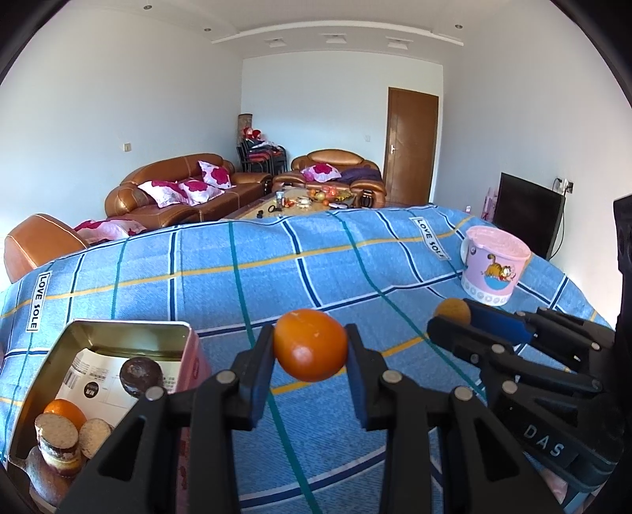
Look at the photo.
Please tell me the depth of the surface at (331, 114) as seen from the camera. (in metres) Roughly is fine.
about 3.39 metres
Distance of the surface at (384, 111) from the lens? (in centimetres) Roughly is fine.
about 320 centimetres
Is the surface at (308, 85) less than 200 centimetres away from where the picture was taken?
nope
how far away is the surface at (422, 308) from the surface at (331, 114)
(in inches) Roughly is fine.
about 161 inches
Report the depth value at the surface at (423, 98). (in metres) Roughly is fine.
about 2.94 metres
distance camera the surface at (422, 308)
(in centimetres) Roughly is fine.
about 25 centimetres
